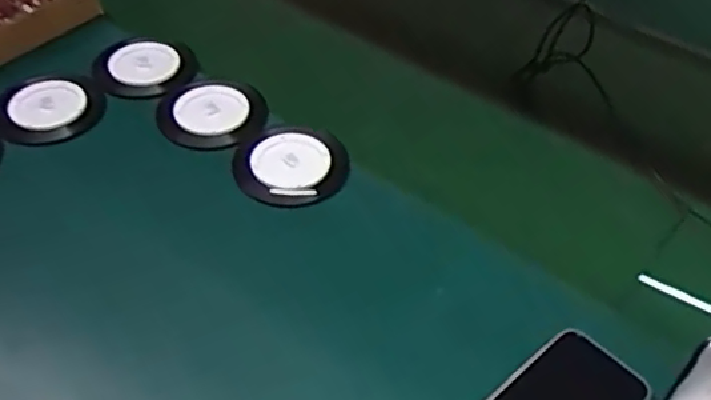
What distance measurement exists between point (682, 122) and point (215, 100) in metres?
0.462

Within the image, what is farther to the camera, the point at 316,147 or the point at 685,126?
the point at 685,126

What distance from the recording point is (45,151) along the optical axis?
2.264 feet

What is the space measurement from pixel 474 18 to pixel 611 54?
421 mm

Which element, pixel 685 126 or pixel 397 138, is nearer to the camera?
pixel 397 138

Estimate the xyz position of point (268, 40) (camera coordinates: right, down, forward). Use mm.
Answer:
(-112, -203, 964)

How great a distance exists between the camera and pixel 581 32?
74.1 cm

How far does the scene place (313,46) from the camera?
0.982 metres

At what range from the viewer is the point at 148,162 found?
692mm

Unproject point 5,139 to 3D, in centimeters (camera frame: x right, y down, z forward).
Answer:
(-32.2, -5.6, 69.2)

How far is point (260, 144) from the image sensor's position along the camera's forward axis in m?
0.680

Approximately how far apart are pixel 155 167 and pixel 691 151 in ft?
1.737

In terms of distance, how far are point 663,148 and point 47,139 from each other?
0.601 metres

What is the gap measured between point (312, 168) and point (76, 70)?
10.70 inches

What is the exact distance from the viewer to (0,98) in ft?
2.357

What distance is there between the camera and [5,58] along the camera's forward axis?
2.451 ft

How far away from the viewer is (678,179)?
30.47 inches

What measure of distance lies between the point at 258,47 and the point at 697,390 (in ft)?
2.269

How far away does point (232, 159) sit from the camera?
2.225 feet

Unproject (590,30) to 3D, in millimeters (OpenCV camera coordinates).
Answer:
(224, -162, 721)
